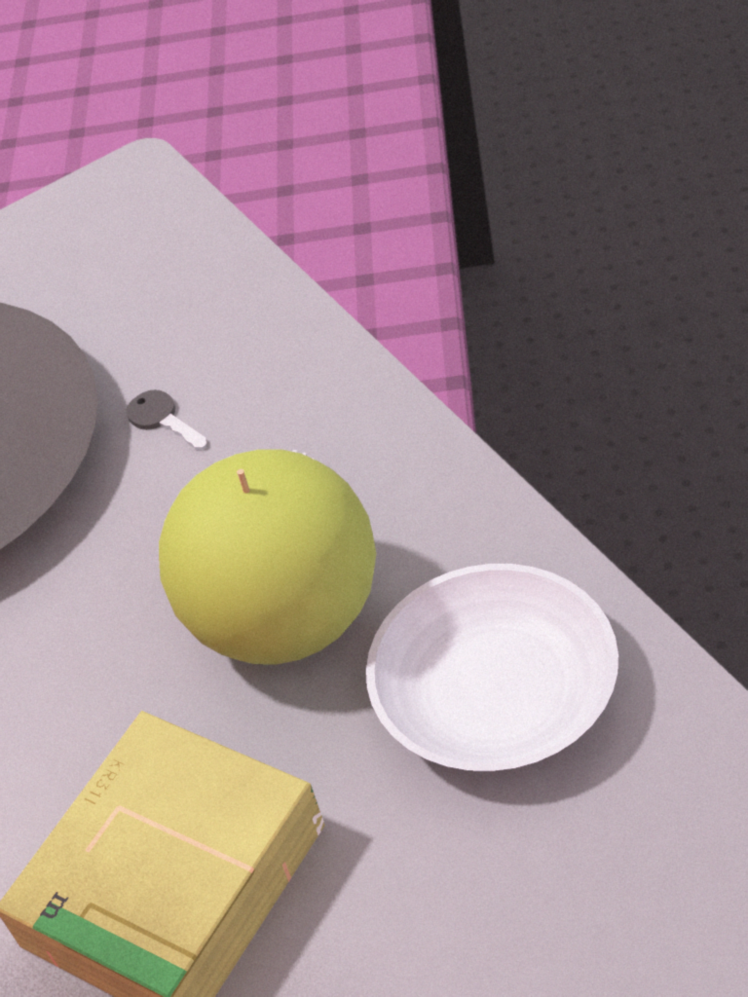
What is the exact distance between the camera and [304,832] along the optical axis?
58.8cm

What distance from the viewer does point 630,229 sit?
2.188m

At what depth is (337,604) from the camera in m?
0.612

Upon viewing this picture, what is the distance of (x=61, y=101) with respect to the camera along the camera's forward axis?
919 mm

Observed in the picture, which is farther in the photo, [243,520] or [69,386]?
[69,386]

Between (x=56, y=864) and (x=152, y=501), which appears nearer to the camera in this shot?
(x=56, y=864)

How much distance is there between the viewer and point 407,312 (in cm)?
76.8

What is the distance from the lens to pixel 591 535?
187.1 cm

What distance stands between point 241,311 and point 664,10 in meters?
1.872

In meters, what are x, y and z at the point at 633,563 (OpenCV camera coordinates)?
(0.277, 0.069, 1.837)

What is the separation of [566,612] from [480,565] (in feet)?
0.122

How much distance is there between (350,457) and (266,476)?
105mm

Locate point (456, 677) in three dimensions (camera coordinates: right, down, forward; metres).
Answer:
(0.030, 0.065, 0.629)

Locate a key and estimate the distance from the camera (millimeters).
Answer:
[161,416], 744 millimeters

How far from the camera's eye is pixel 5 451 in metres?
0.744

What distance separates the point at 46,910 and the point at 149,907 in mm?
35

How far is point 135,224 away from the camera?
840mm
